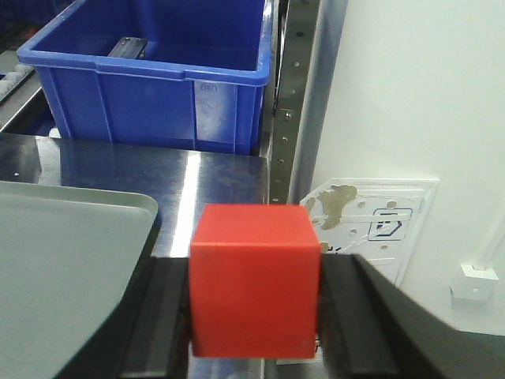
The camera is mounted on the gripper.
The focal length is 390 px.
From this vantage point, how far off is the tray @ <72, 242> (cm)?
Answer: About 42.1 cm.
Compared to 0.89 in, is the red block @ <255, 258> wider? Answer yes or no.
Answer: Yes.
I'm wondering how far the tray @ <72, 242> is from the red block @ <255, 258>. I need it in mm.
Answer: About 380 mm.
